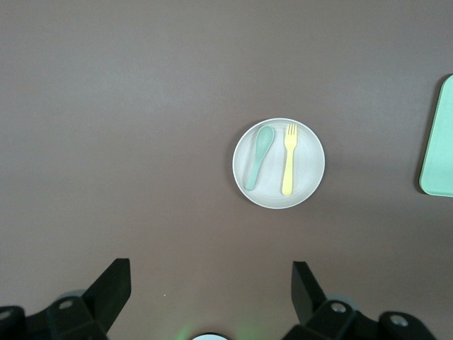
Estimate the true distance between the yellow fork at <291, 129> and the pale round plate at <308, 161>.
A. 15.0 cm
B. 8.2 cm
B. 8.2 cm

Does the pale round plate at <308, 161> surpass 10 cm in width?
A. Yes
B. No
A. Yes

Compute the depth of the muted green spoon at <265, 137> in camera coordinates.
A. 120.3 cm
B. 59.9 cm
B. 59.9 cm

